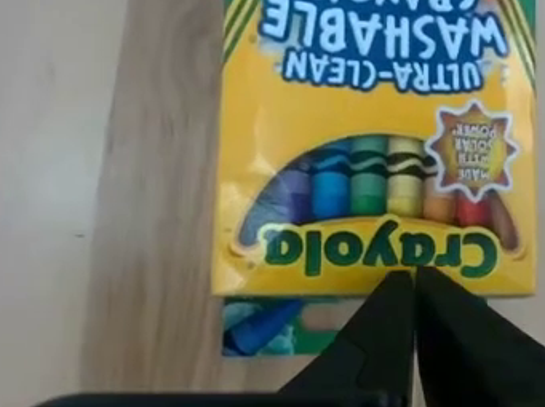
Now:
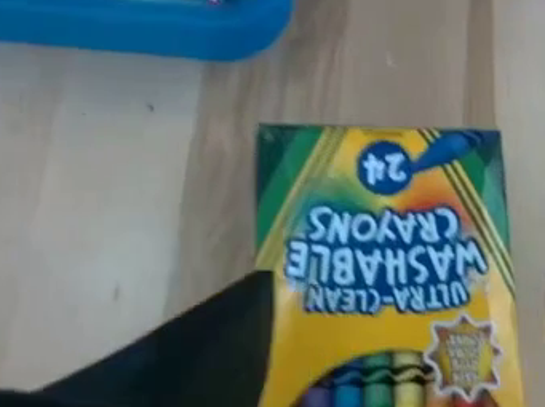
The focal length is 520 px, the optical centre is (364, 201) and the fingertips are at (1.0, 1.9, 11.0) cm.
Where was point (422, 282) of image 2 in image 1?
[428, 59]
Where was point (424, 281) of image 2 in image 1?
[431, 58]
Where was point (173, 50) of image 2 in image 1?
out of view
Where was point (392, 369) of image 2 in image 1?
[386, 157]
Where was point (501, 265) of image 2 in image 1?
[523, 50]
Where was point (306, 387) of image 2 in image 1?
[279, 168]
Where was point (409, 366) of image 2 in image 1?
[408, 155]
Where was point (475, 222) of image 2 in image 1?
out of view
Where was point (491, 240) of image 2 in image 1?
[514, 18]
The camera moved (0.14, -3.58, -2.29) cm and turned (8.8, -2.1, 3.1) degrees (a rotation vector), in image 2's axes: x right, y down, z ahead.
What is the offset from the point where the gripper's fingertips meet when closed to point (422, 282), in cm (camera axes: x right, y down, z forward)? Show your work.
Match in image 1: (428, 59)
Lens distortion: small
With the camera's turn undone = (428, 59) rotated by (-8.8, 2.1, -3.1) degrees = (440, 138)
Shift in y = 138 - 282 = -144 px
Pixels from centre = 138 - 201 = -63 px
Depth = (focal length * move down - pixels from centre * move ahead) / shift = (520 * (-3.58) - (-63) * (-2.29)) / (-144) = (-1861.6 - 144.27) / (-144) = -2005.87 / (-144) = 13.9 cm
Right of the camera = (x - centre x) * depth / focal length = (422 - 364) * 13.9 / 520 = 1.6 cm
Down from the camera = (y - centre y) * depth / focal length = (282 - 201) * 13.9 / 520 = 2.2 cm
From the fingertips = (right, down, depth) - fingertips = (1.6, 2.2, 13.9) - (1.0, 1.9, 11.0) = (0.6, 0.3, 2.9) cm
If I closed now, would that point be between the fingertips? no
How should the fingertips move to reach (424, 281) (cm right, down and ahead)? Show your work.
Match in image 1: (431, 58)
Lens distortion: small
With the camera's turn undone = (431, 58) rotated by (-8.8, 2.1, -3.1) degrees = (443, 137)
Shift in y = 137 - 281 = -144 px
Pixels from centre = 137 - 201 = -64 px
Depth = (focal length * move down - pixels from centre * move ahead) / shift = (520 * (-3.58) - (-64) * (-2.29)) / (-144) = (-1861.6 - 146.56) / (-144) = -2008.16 / (-144) = 13.9 cm
Right of the camera = (x - centre x) * depth / focal length = (424 - 364) * 13.9 / 520 = 1.6 cm
Down from the camera = (y - centre y) * depth / focal length = (281 - 201) * 13.9 / 520 = 2.1 cm
From the fingertips = (right, down, depth) - fingertips = (1.6, 2.1, 13.9) - (1.0, 1.9, 11.0) = (0.6, 0.2, 2.9) cm
If I closed now, would that point be between the fingertips? no
